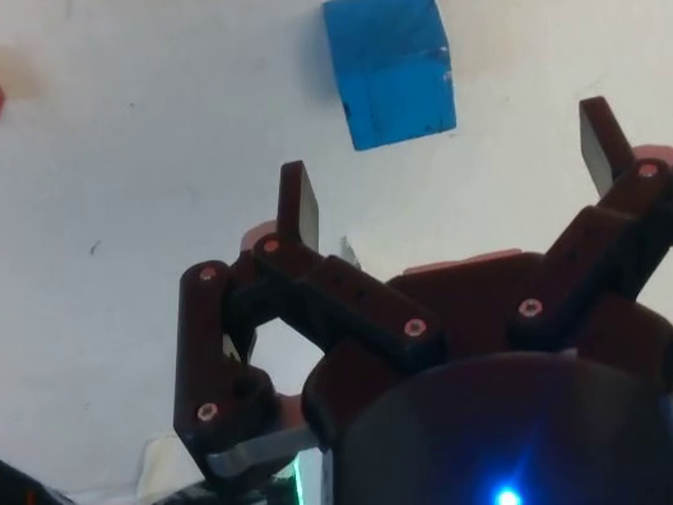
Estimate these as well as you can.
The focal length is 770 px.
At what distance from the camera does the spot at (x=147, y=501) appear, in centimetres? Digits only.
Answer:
78.2
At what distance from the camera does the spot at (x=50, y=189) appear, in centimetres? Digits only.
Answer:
42.9
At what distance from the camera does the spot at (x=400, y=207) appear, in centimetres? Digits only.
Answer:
47.2
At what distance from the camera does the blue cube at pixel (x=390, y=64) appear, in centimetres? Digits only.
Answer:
32.2
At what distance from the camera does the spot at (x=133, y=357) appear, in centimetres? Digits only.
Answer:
58.1
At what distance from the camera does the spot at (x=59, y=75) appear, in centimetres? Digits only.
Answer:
36.9
